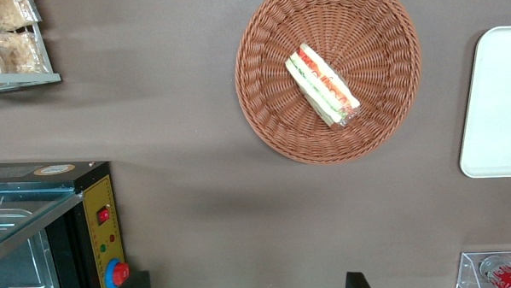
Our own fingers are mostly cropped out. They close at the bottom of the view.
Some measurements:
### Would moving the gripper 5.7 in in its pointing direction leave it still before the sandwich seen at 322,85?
Yep.

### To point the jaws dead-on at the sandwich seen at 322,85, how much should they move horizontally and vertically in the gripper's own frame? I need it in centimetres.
Move the gripper 8.4 cm to the right and 12.2 cm up.

